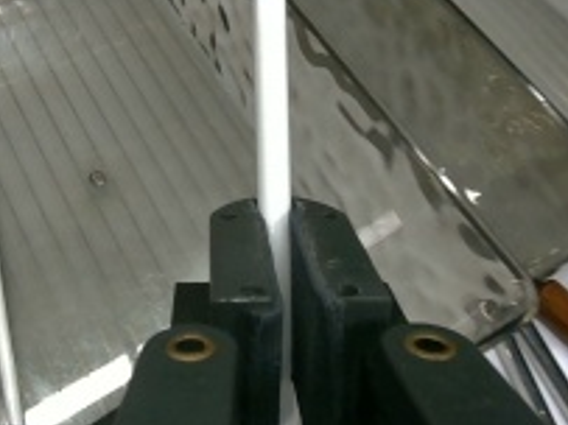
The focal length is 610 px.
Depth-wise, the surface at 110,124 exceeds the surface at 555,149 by 4.6 centimetres.
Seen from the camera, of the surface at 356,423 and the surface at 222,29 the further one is the surface at 222,29.
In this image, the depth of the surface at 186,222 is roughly 24.4 centimetres.
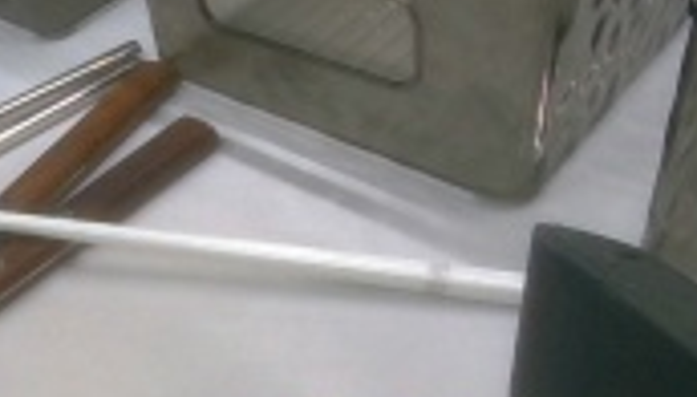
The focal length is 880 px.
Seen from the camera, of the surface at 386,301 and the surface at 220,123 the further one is the surface at 220,123.
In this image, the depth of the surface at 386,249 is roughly 26.2 centimetres.
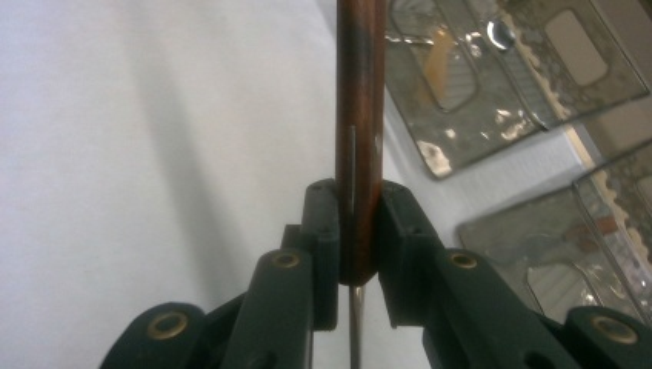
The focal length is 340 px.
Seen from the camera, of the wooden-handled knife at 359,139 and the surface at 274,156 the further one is the surface at 274,156.
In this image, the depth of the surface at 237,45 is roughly 18.9 centimetres.
